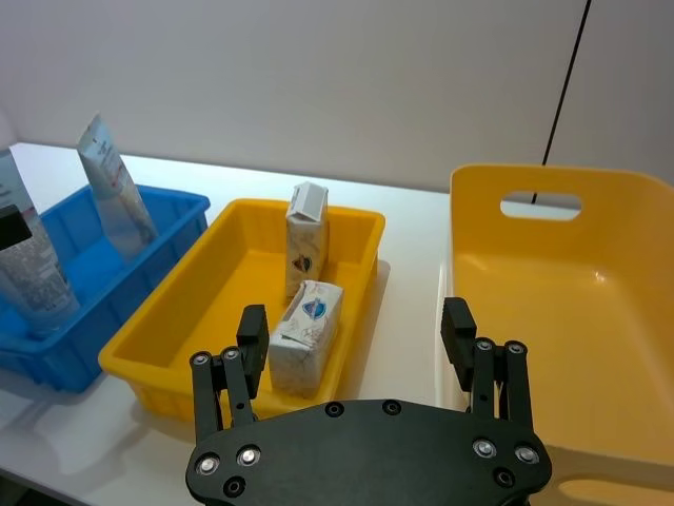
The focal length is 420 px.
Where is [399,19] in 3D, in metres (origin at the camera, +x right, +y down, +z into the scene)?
(0.074, -0.282, 0.498)

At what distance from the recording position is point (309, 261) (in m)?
0.41

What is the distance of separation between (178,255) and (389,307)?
232 mm

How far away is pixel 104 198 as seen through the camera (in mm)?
396

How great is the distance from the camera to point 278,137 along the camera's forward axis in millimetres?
641

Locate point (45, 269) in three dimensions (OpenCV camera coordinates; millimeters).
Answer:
(-261, 15, 365)

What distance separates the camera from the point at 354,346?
1.307ft

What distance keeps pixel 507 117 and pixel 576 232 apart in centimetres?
18.3

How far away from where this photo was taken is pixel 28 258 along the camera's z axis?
0.35m

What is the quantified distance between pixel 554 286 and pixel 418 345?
17.4cm

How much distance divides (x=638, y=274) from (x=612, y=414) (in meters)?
0.15

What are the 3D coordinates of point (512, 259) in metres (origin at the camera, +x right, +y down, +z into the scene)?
(0.198, 0.009, 0.472)

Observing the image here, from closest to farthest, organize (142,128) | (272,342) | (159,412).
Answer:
(272,342), (159,412), (142,128)

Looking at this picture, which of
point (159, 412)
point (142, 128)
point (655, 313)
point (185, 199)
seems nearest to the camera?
point (159, 412)

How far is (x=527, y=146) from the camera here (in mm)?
552

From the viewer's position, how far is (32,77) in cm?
68.1

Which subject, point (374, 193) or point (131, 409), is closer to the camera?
point (131, 409)

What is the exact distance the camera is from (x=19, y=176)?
0.33 m

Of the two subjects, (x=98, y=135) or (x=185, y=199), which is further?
(x=185, y=199)

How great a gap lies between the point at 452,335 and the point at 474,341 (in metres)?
0.01

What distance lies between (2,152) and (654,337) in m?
0.57

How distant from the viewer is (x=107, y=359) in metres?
0.31
